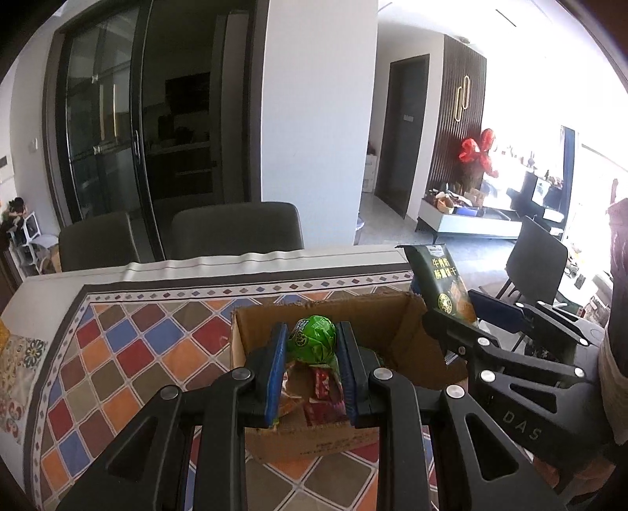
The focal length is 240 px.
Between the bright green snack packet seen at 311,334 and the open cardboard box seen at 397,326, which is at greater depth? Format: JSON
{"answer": "open cardboard box"}
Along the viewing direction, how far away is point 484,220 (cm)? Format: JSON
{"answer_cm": 211.1}
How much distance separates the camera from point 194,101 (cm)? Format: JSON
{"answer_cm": 232.3}
